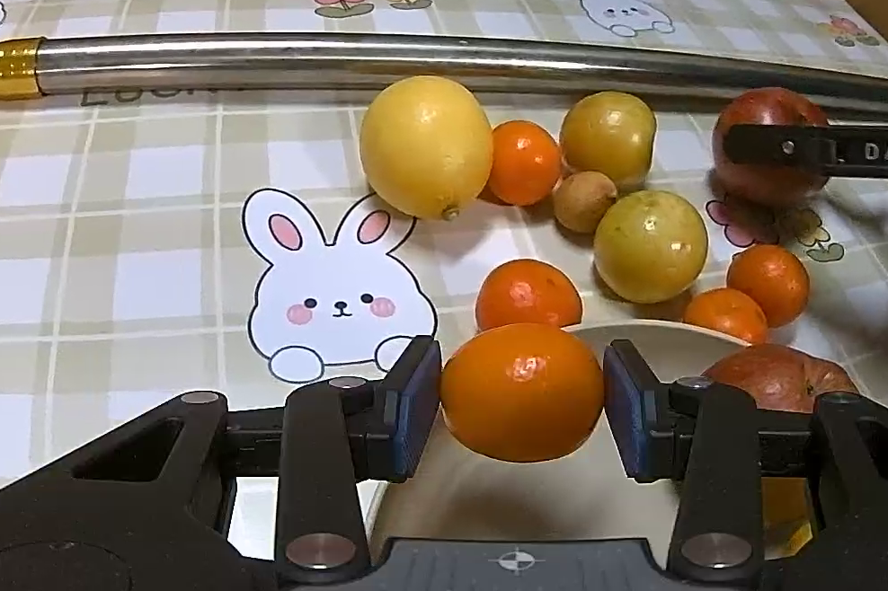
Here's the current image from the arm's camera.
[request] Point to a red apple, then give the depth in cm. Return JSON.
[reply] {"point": [779, 382], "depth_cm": 18.6}
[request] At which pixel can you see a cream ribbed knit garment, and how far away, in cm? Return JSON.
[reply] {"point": null, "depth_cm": null}
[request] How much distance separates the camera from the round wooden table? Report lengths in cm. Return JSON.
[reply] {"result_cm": null}
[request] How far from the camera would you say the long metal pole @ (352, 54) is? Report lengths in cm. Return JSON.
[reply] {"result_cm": 31.4}
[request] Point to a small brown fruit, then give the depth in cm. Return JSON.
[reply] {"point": [583, 202], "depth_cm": 28.2}
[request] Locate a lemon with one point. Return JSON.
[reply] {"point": [426, 145]}
